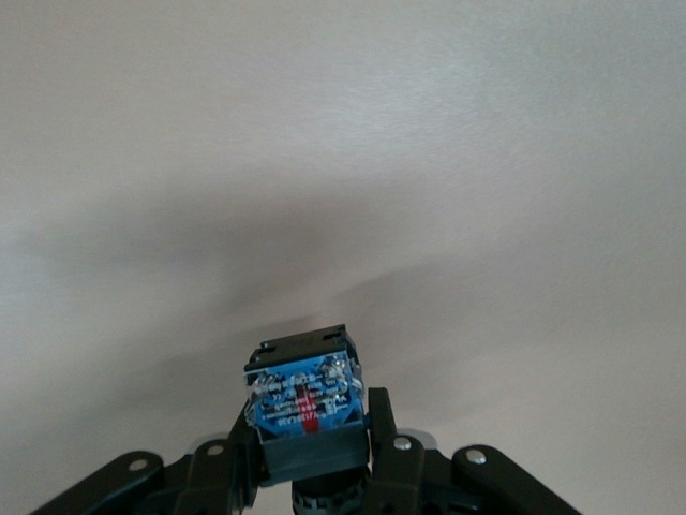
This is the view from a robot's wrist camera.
Query: Depth reading at the relay @ (302,402)?
Result: It's about 132 mm away.
Query: Estimate the distance between the camera and the spot at (546,140).
Result: Depth: 179 mm.
Query: If I'm looking through this camera, how far away is the spot at (284,314)?
Result: Around 190 mm.
Query: If I drew a straight line from the relay @ (302,402) to the spot at (284,314), how long would it be?
Result: They're about 63 mm apart.
Query: how far away is the spot at (385,283) from the camera in this shot
Result: About 189 mm.
